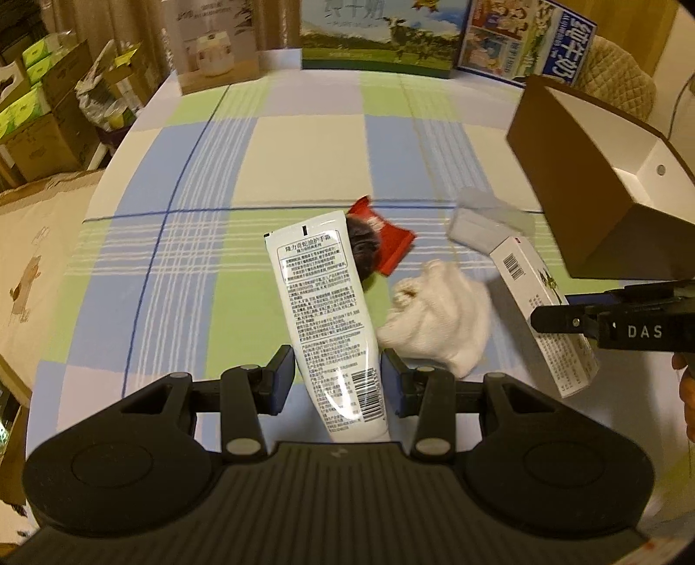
quick check: the point at [337, 24] or the hand-cream tube near [323, 313] closer to cam? Use a full sentence. Comparing how far the point at [337, 24] and the hand-cream tube near [323, 313] are from the camera, the nearer is the hand-cream tube near [323, 313].
What's the front-to-back distance from the point at [356, 430] to the point at [170, 58], relative to the camera? [cm] Use a full sentence. Depth-wise, the point at [170, 58] exceeds the point at [356, 430] by 94.5 centimetres.
How far does the point at [406, 330] lie from the point of view of this shot? [cm] Use a full sentence. Along the camera's viewing axis, the point at [406, 330] is 19.9 centimetres out.
Looking at this photo, what's the depth of the point at [330, 392]? [cm] Use a full sentence. From where the picture was taken, the point at [330, 392] is about 14.6 centimetres away.
the point at [435, 227] vs the point at [275, 510], which is further away
Use a full sentence. Out of the point at [435, 227] and the point at [275, 510], the one further from the camera is the point at [435, 227].
Distance, the point at [170, 58] to the hand-cream tube near [323, 313]? [cm] Reply in plain English. Straight-line distance, the point at [170, 58] to the hand-cream tube near [323, 313]: 158.0 centimetres.
What is the true 3D distance from the point at [406, 330] to the point at [275, 510]? [cm] Use a full sentence. Measured point to point, the point at [406, 330] and the point at [275, 510] are 16.4 centimetres apart.
